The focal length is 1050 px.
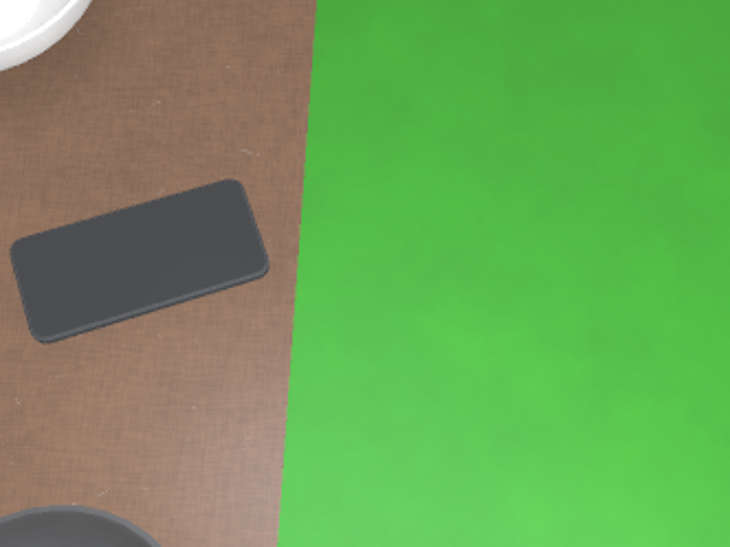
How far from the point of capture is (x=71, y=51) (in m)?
0.729

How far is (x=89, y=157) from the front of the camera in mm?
698

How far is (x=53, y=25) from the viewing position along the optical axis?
662mm

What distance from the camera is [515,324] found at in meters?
0.654

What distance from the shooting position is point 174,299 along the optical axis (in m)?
0.651
